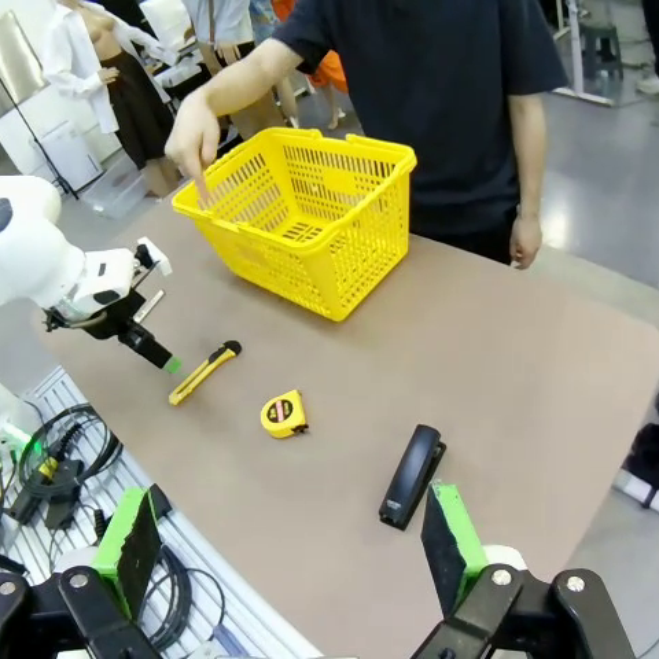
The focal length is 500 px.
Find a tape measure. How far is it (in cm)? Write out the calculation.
Position in the image: (284, 419)
Endpoints: (263, 422), (303, 409)
Size in the image = √((303 − 263)² + (422 − 409)²) = 42 px
Actual size ≈ 5.7 cm
Distance = focal length × actual size ÷ size in the image = 500 × 5.7 ÷ 42 = 67.9 cm
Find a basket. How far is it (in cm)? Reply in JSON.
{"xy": [302, 213], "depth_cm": 97.0}
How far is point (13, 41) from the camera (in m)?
3.183
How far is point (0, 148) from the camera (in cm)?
356.6
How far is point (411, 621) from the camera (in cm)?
45.7
